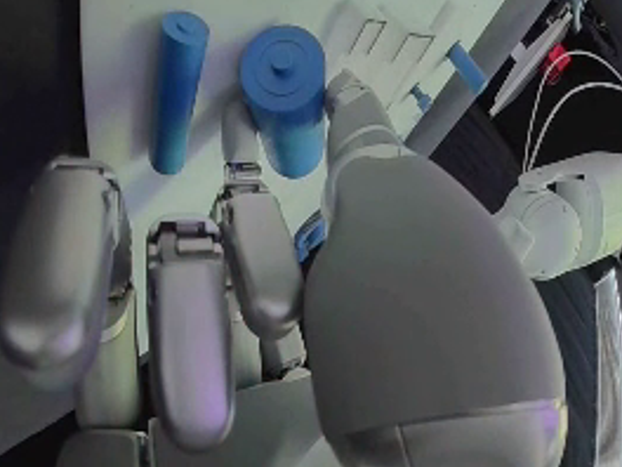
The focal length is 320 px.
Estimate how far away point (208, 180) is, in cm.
16.5
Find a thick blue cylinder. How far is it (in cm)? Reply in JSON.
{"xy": [182, 45], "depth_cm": 8.0}
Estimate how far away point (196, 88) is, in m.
0.095
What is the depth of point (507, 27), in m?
0.408
